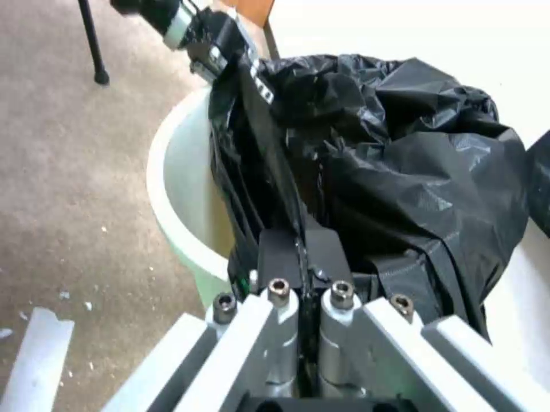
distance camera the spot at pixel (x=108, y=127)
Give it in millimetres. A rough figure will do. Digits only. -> 650
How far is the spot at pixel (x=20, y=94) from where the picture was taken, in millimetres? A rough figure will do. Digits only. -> 585
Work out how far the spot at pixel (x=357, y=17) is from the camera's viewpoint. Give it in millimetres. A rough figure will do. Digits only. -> 797
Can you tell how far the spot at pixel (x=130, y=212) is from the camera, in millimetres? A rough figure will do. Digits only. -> 562
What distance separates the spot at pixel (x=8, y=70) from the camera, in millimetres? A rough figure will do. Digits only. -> 602
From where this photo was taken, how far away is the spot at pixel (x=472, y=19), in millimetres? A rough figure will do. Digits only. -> 480
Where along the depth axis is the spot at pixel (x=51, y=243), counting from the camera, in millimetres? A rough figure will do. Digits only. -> 462
